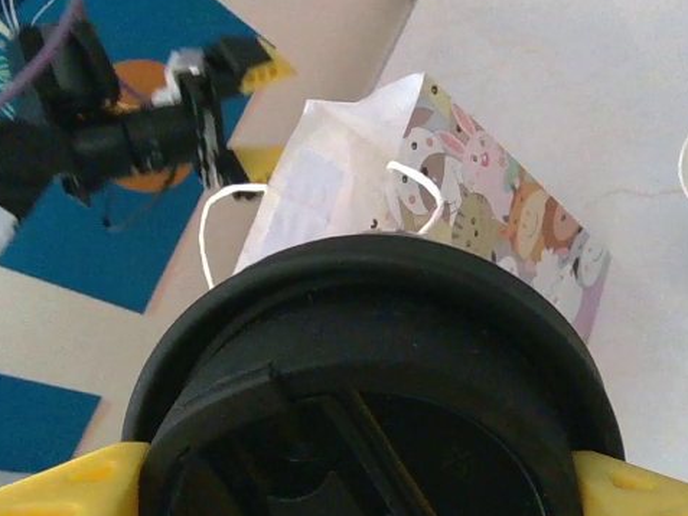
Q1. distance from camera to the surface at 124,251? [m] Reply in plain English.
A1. The surface at 124,251 has a depth from the camera of 0.738 m.

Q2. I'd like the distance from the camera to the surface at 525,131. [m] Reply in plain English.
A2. The surface at 525,131 sits 0.605 m from the camera.

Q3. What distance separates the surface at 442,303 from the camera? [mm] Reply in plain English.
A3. Looking through the camera, the surface at 442,303 is about 85 mm away.

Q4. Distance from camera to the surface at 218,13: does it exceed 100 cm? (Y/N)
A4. N

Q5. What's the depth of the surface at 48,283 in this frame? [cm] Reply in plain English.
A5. The depth of the surface at 48,283 is 68.9 cm.

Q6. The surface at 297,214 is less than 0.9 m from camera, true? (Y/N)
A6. Y

